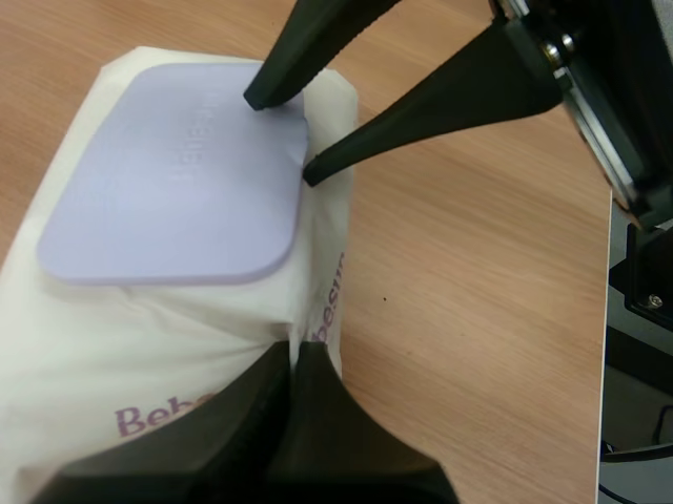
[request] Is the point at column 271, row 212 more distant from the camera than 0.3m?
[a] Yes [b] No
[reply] b
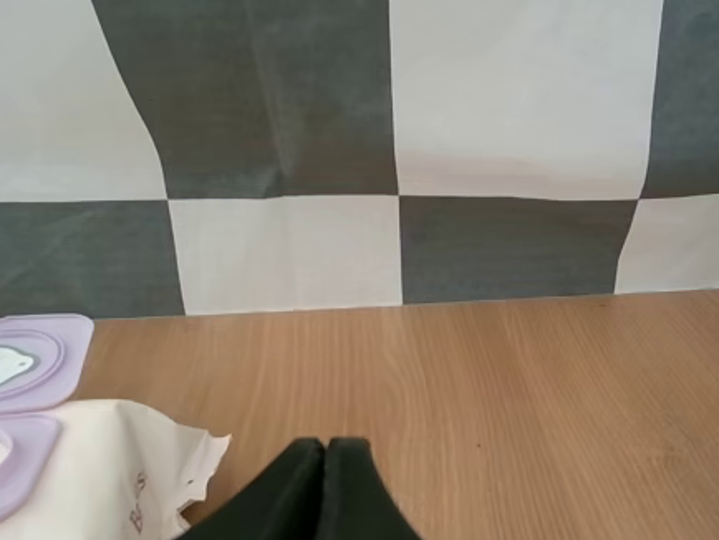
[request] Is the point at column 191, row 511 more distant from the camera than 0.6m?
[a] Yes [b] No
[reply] b
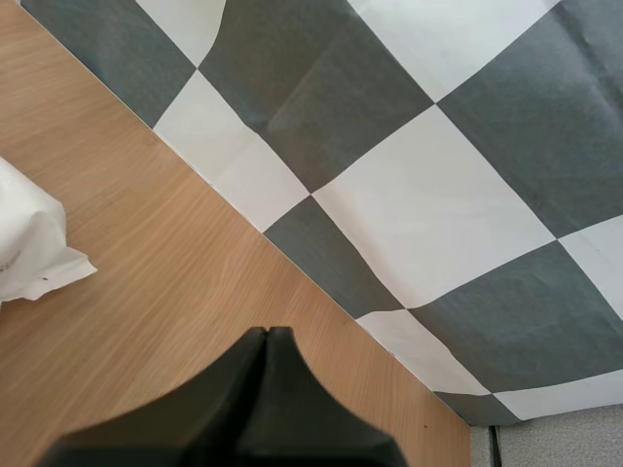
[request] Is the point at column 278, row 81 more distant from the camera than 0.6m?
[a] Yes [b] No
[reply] b
